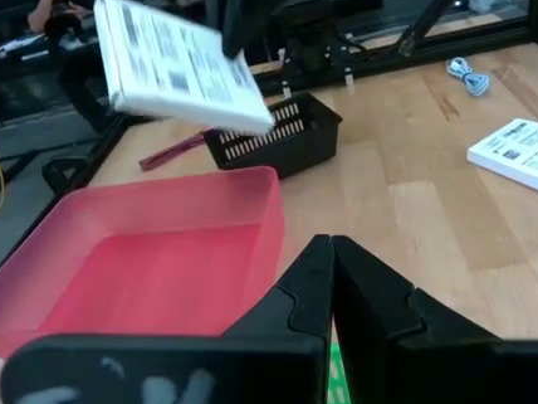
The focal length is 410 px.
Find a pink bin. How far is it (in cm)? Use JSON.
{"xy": [146, 261], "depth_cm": 43.7}
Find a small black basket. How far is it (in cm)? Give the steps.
Location: (299, 144)
Edges: (218, 166), (339, 116)
Apparent size = √((339 − 218)² + (166 − 116)²) = 131 px
True size ≈ 15.8 cm
Depth = focal length × true size / apparent size = 410 × 15.8 / 131 = 49.5 cm
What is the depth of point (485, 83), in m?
0.551
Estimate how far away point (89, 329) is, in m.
0.376
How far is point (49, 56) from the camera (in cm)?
183.7
